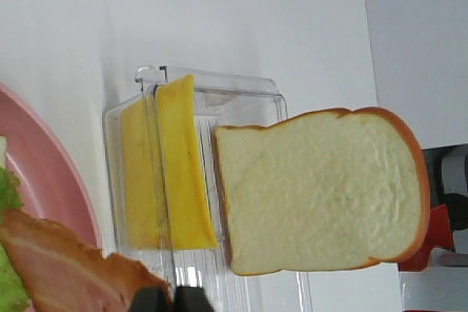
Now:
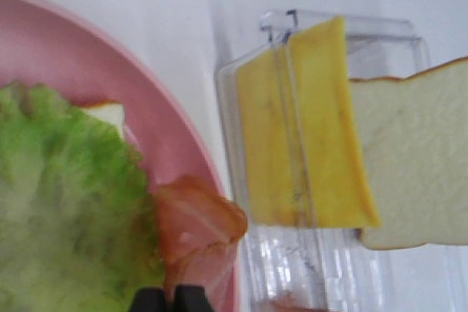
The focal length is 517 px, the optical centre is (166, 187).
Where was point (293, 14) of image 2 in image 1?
[165, 69]
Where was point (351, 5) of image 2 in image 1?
[232, 63]
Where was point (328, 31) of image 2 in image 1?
[182, 86]
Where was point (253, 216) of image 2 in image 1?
[129, 241]
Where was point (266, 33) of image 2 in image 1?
[139, 84]
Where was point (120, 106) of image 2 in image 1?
[3, 138]
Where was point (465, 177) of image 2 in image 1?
[309, 213]
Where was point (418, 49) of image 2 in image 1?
[279, 103]
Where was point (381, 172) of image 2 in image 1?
[247, 206]
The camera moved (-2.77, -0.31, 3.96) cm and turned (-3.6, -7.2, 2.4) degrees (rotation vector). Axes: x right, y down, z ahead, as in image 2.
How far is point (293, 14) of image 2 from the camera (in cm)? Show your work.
In image 1: (165, 69)
Lens distortion: small
With the camera's turn undone = (165, 69) rotated by (3.6, 7.2, -2.4) degrees = (225, 32)
Disparity in x = 225 − 293 = -68 px
Pixels from centre = 225 − 166 = 59 px
Depth = (focal length × move right − pixels from centre × move ahead) / disparity = (517 × (-2.77) − 59 × 3.96) / (-68) = (-1432.09 − 233.64) / (-68) = -1665.73 / (-68) = 24.5 cm
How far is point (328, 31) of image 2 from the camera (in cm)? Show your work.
In image 1: (182, 86)
Lens distortion: small
With the camera's turn undone = (182, 86) rotated by (3.6, 7.2, -2.4) degrees = (243, 48)
Disparity in x = 243 − 328 = -85 px
Pixels from centre = 243 − 166 = 77 px
Depth = (focal length × move right − pixels from centre × move ahead) / disparity = (517 × (-2.77) − 77 × 3.96) / (-85) = (-1432.09 − 304.92) / (-85) = -1737.01 / (-85) = 20.4 cm
